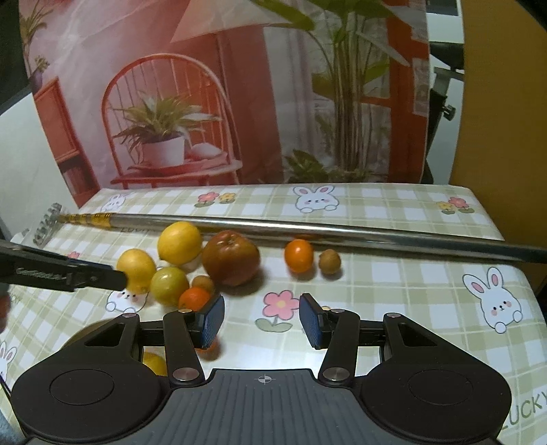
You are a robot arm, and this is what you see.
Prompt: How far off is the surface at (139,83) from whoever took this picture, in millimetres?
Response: ~536 millimeters

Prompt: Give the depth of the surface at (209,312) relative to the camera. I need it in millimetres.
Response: ~111 millimeters

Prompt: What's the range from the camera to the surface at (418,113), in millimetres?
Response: ~489 millimeters

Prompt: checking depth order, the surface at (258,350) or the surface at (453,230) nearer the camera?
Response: the surface at (258,350)

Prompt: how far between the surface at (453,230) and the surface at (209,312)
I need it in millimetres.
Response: ~375 millimeters

